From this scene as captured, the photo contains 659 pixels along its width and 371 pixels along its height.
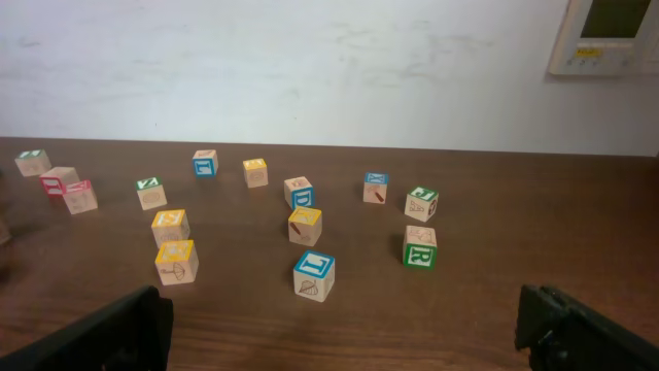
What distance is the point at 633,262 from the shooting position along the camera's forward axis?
36.3cm

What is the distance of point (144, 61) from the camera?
0.575m

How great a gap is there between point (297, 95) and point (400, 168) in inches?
8.75

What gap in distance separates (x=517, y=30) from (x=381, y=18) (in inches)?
9.13

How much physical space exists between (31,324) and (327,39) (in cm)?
51.6

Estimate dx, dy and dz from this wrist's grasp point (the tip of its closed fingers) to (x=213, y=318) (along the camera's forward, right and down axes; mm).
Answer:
(199, -100, 84)

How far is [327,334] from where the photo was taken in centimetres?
28.2

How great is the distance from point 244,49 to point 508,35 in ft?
1.457

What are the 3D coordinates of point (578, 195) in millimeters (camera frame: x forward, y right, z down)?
(487, 370, 16)

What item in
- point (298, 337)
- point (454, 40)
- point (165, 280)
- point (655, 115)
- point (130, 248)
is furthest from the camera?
point (655, 115)

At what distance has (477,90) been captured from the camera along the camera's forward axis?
23.42 inches

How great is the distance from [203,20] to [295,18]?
150 millimetres

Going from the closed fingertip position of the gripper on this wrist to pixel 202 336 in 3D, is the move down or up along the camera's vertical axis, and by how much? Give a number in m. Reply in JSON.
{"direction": "down", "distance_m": 0.093}

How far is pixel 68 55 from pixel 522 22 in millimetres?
776

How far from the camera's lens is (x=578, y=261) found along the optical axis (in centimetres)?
36.3

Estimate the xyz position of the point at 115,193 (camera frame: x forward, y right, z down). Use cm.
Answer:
(47.8, -30.4, 1.3)

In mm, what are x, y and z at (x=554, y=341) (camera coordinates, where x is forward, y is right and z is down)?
(73, 50, 35)

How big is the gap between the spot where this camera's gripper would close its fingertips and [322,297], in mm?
224

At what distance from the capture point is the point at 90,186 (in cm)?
43.5

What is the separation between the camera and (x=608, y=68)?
0.618m

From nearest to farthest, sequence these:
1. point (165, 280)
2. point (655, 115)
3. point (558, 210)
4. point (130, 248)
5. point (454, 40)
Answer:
1. point (165, 280)
2. point (130, 248)
3. point (558, 210)
4. point (454, 40)
5. point (655, 115)

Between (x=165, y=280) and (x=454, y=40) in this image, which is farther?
(x=454, y=40)

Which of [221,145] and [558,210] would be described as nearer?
[558,210]

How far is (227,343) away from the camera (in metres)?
0.273

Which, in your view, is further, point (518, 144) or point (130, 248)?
point (518, 144)

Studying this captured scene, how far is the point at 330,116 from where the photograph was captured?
0.614 meters

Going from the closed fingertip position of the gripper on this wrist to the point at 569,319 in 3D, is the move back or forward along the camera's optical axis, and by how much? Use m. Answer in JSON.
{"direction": "back", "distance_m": 0.025}
